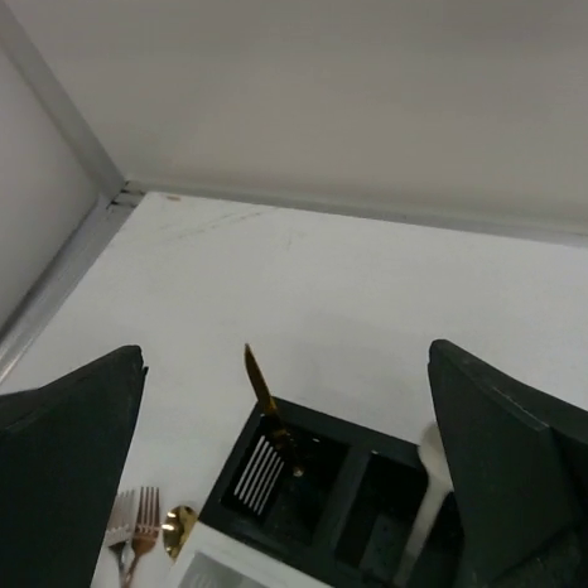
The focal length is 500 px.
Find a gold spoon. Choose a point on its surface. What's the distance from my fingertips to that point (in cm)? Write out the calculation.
Where the fingertips would meet: at (285, 353), depth ~ 14.9 cm
Gold spoon: at (181, 519), depth ~ 47.1 cm
Forward = object depth - fingertip depth = 47.1 - 14.9 = 32.2 cm
Right of the fingertips ~ -11.0 cm
Down from the fingertips ~ 20.0 cm
Straight-line distance = sqrt(forward**2 + right**2 + down**2) = sqrt(32.2**2 + (-11.0)**2 + 20.0**2) = 39.5 cm
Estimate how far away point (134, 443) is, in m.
0.55
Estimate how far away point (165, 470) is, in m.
0.52
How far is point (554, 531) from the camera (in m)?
0.07
